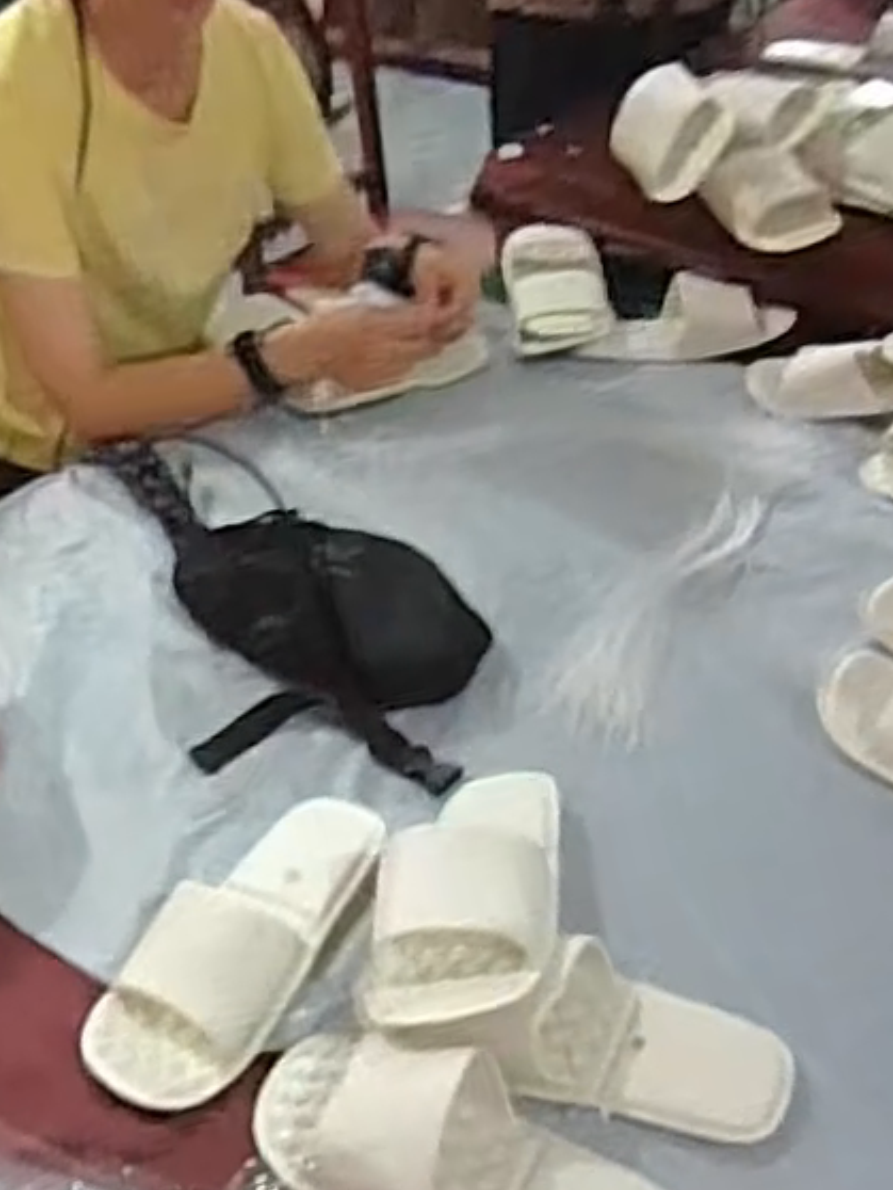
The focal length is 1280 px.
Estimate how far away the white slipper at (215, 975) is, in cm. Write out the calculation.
Edges: (332, 799), (130, 1107)
True span parallel to the image plane ≈ 21.4 cm
Apparent span = √((332 − 130)² + (1107 − 799)²) = 368 px
Distance from the camera = focal length × true span / apparent span = 1280 × 21.4 / 368 = 74.4 cm
